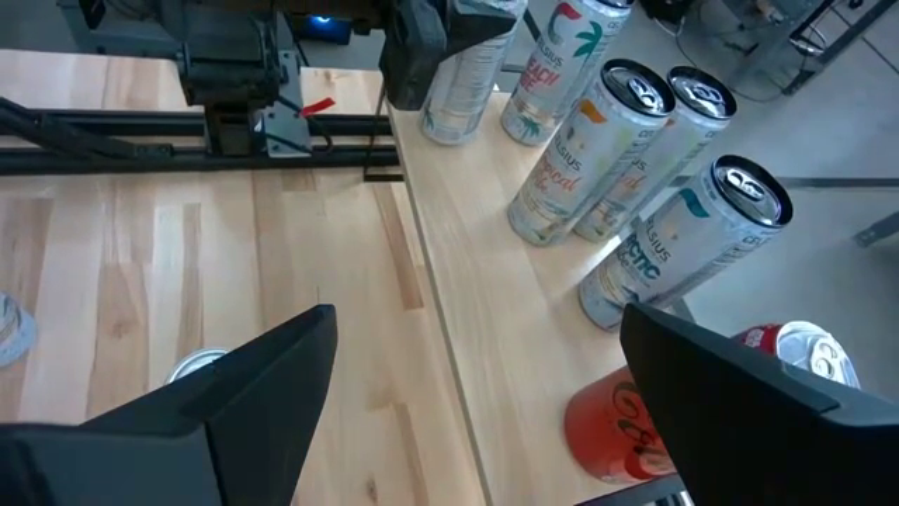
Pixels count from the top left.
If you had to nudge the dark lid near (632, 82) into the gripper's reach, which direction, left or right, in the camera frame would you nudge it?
left
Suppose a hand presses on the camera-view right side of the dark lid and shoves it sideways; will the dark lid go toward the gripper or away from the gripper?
toward the gripper
